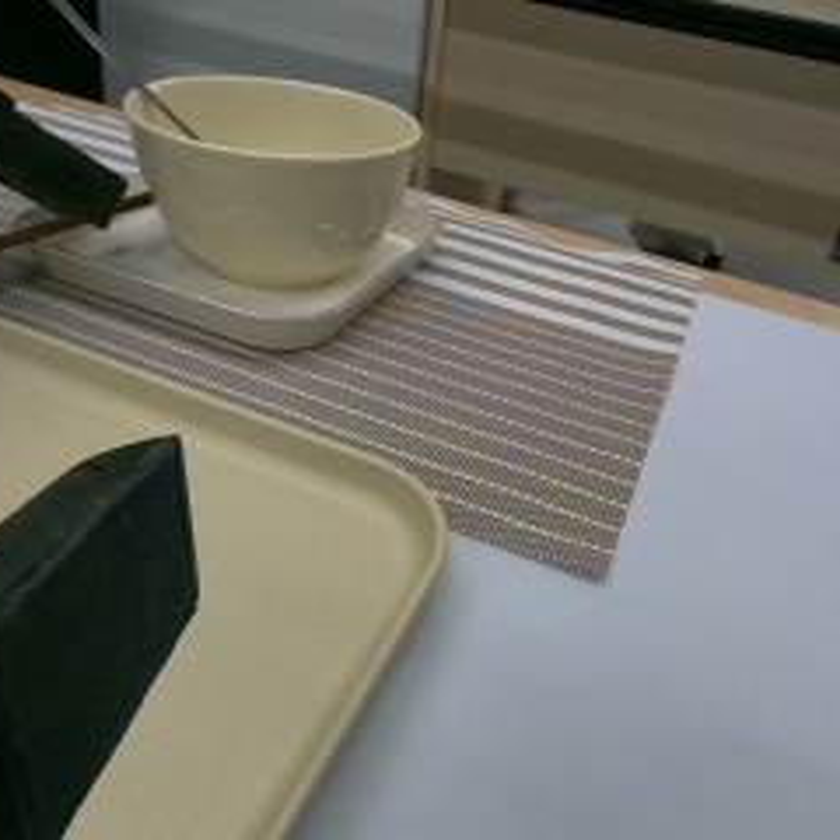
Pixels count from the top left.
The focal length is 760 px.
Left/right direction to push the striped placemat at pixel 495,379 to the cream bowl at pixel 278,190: left.
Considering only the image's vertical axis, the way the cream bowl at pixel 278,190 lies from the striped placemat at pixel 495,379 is up.
